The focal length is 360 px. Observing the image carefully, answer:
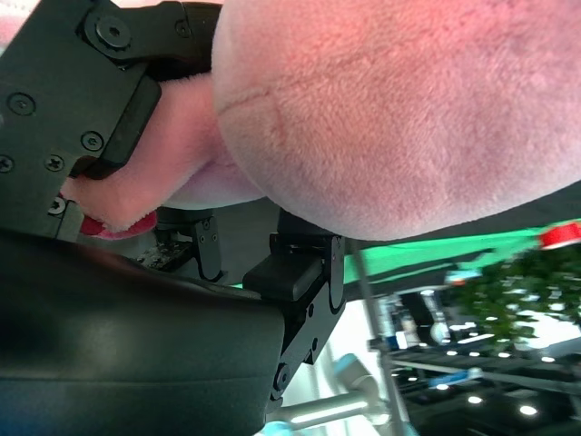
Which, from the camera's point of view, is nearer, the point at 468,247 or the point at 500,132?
the point at 500,132

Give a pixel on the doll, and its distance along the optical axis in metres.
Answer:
(381, 109), 0.068 metres

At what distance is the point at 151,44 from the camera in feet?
0.229

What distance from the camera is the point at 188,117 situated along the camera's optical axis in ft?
0.259

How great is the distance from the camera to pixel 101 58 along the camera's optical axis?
6.4cm

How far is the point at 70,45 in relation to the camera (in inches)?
2.39

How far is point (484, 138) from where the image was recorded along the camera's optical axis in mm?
69

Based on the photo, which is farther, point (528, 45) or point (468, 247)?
point (468, 247)

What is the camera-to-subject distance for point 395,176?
0.075 meters

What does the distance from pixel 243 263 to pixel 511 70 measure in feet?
2.640

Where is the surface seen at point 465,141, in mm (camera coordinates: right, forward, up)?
(34, 70, 16)

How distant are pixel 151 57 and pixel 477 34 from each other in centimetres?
6.1

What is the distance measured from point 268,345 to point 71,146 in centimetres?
5.5

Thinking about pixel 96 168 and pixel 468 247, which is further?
pixel 468 247

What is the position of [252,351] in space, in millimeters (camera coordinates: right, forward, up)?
(-8, 75, -27)

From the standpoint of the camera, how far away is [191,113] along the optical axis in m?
0.079

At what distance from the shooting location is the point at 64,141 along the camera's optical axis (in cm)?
6.2

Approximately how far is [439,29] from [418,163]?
0.025m
